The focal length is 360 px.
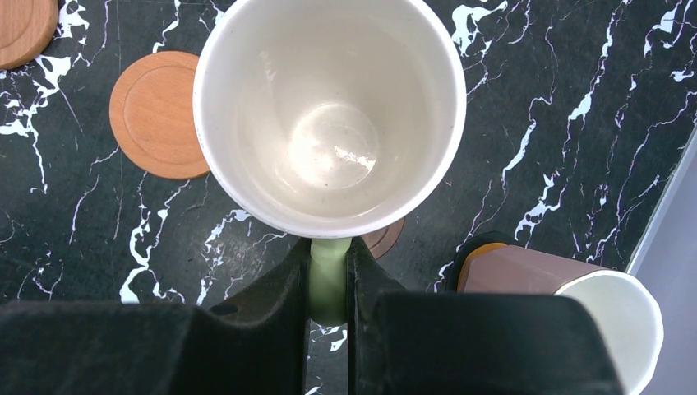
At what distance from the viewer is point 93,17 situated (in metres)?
0.24

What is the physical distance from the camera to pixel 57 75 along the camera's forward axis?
24.5cm

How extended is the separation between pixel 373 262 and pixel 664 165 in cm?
35.4

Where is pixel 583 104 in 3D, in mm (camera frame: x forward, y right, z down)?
(305, 203, -83)

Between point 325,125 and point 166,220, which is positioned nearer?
point 325,125

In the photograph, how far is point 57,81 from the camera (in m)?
0.24

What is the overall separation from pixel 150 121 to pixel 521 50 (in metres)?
0.29

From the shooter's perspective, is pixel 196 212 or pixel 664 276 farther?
pixel 664 276

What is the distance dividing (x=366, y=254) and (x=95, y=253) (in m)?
0.24

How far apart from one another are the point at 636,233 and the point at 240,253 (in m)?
0.35

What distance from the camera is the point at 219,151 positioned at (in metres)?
0.10

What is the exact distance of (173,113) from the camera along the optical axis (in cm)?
25.2

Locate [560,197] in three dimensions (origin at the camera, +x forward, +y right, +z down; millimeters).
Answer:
(309, 185, -3)

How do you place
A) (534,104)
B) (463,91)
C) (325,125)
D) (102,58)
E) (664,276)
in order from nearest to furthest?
(463,91), (325,125), (102,58), (534,104), (664,276)

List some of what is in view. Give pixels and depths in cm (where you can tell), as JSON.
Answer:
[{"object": "dark brown coaster", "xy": [385, 237]}, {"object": "pale pink cup", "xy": [567, 284], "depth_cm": 18.6}, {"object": "green cup", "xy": [329, 107], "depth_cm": 14.7}]

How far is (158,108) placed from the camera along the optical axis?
250 mm

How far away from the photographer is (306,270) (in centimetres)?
10.8

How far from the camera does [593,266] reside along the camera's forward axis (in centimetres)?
19.4
